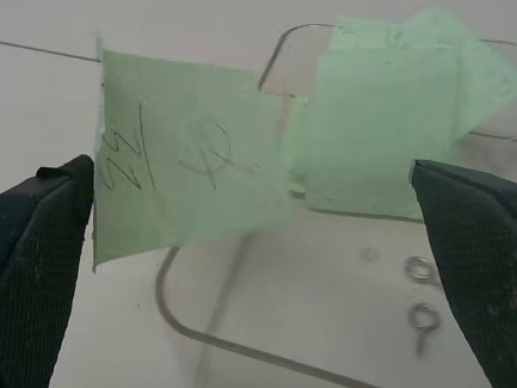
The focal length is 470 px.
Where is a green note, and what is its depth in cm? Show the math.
Position in the image: (190, 171)
Edge pixels: (191, 243), (195, 63)
Size in the image = sqrt((195 - 191)^2 + (243 - 63)^2) = 180 px
Actual size: about 5.0 cm
Depth = focal length * actual size / size in the image = 470 * 5.0 / 180 = 13.1 cm
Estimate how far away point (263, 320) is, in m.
0.159
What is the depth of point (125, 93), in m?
0.114
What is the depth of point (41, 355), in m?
0.070
